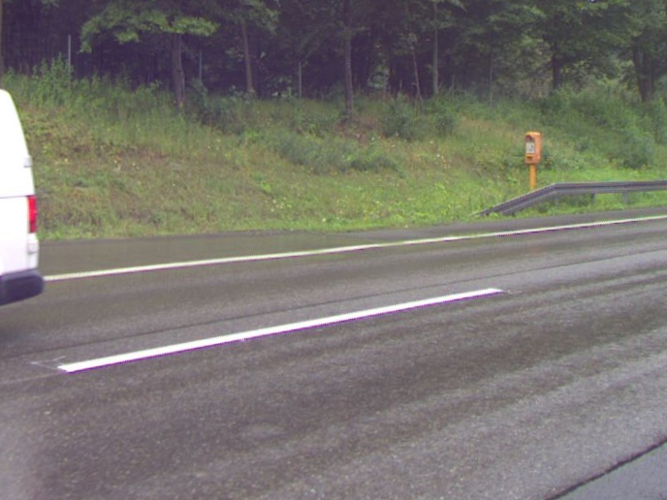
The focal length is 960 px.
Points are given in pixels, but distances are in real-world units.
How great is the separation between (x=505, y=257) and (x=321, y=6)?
77.3ft

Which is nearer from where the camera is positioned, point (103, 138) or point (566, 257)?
point (566, 257)

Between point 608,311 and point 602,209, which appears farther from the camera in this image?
point 602,209

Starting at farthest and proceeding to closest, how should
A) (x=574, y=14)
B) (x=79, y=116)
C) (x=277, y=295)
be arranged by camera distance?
(x=574, y=14) > (x=79, y=116) > (x=277, y=295)

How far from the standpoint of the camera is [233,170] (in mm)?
20710

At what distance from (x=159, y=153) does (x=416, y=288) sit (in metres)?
10.5

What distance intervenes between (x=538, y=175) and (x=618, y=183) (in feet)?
6.61

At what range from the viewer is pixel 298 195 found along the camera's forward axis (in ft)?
68.4

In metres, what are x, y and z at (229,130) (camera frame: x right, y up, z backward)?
(-2.61, 2.88, -24.24)

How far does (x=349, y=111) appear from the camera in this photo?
30.4m

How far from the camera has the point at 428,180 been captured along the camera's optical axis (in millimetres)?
25860

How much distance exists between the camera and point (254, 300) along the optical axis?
30.7 ft

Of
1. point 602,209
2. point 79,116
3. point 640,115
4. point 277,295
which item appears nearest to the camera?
point 277,295

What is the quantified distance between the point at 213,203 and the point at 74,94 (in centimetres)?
612

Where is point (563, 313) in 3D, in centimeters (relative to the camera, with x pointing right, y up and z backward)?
(195, -51, -937)

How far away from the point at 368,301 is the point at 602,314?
78.5 inches

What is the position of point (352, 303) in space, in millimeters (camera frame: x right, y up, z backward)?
(139, -482, -9450)

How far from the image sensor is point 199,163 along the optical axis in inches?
800

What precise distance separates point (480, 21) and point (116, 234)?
24.6 metres

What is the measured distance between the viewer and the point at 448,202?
2402 cm

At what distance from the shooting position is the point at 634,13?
131 ft

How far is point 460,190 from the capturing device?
25.9m

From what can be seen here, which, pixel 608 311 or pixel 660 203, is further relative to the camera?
pixel 660 203
